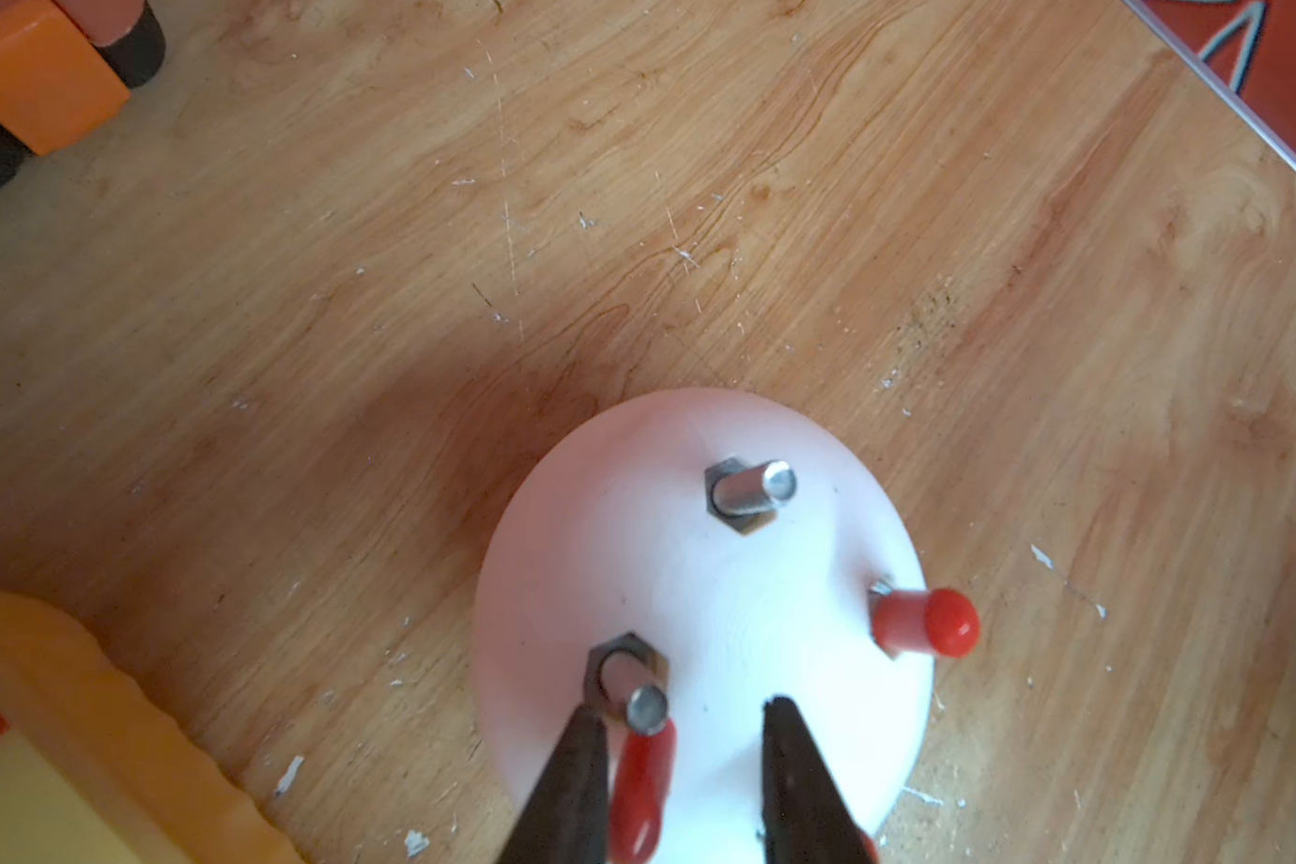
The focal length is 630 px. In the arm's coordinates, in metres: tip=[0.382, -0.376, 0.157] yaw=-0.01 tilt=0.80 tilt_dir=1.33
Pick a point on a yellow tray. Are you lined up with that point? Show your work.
Yellow tray: at (76, 836)
Going straight down, the gripper lands at: (660, 713)
Offset right in the picture ≈ -0.142 m
Offset up in the picture ≈ -0.042 m
Picture right, in the arm's axes = (cos(yaw), sin(yaw)) = (cos(-0.01), sin(-0.01)) = (1.000, -0.010)
Picture up, in the arm's axes = (-sin(yaw), cos(yaw)) = (0.010, 1.000)
Move = offset right × picture right + offset up × picture up = -0.142 × (1.000, -0.010) + (-0.042) × (0.010, 1.000) = (-0.142, -0.041) m
Target = tip + move = (0.382, -0.376) + (-0.142, -0.041) = (0.240, -0.417) m
Length of the move = √((-0.142)² + (-0.041)²) = 0.148 m
Lined up (within 0.02 m)? 0.148 ≥ 0.02, so no
